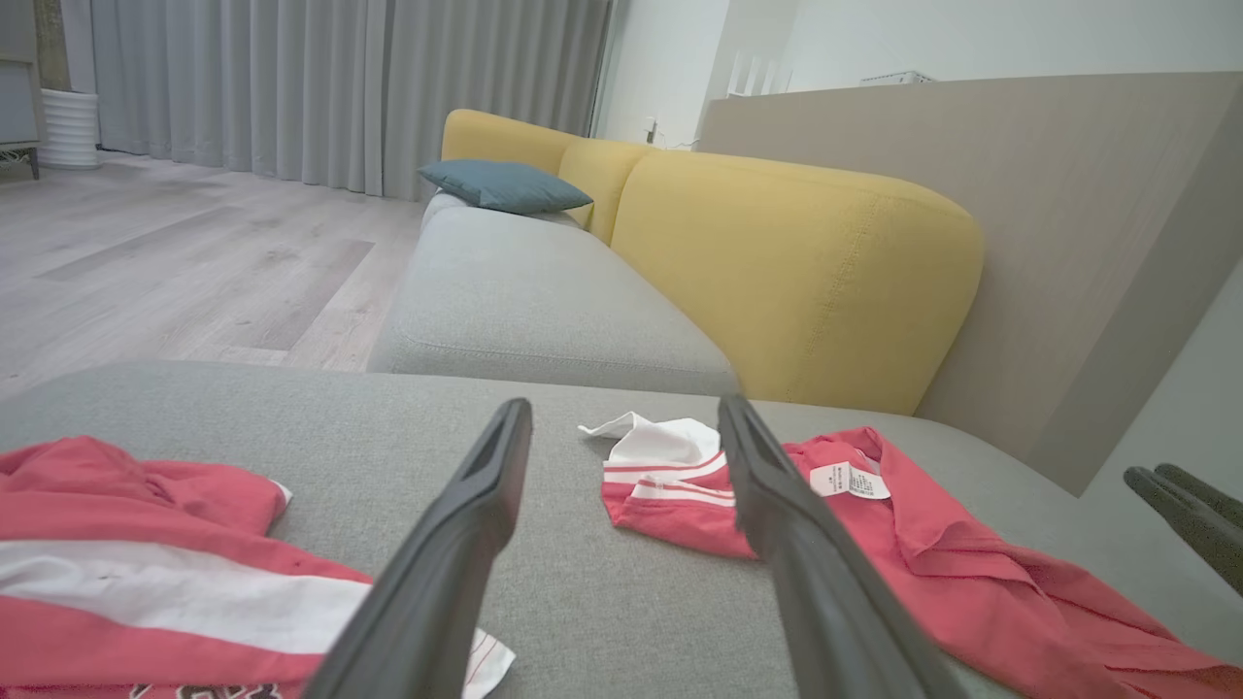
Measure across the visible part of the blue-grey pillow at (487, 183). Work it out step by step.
Real size ≈ 63.3 cm
Endpoints: (420, 174), (590, 198)
Apparent size = √((590 − 420)² + (198 − 174)²) = 172 px
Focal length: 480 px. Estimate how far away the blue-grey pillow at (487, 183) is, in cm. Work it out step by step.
Depth = focal length × real size / apparent size = 480 × 63.3 / 172 = 176.7 cm
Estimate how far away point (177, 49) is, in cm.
267.1
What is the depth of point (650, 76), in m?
2.39
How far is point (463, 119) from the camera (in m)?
2.59
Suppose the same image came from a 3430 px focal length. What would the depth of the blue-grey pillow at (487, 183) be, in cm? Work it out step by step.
Depth = focal length × real size / apparent size = 3430 × 63.3 / 172 = 1262.3 cm
